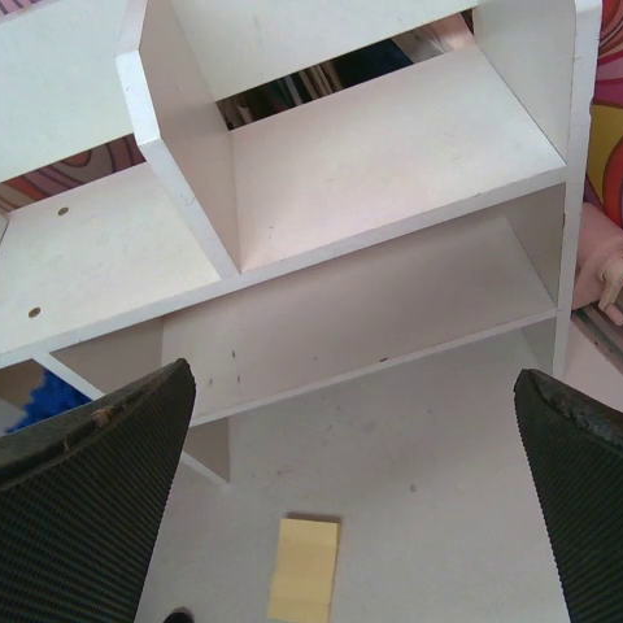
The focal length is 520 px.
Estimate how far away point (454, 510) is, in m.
0.42
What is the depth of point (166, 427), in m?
0.13
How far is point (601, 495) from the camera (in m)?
0.10
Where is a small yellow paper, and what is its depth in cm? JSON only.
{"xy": [306, 548], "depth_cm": 42.5}
